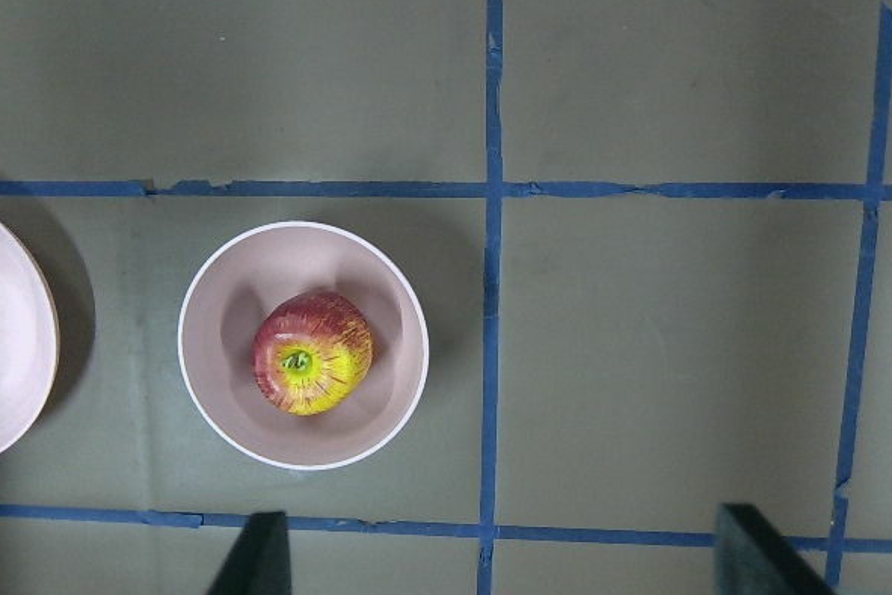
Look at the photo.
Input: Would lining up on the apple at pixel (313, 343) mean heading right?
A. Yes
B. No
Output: B.
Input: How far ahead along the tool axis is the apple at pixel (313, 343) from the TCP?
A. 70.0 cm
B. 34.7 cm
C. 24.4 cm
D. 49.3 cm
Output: C.
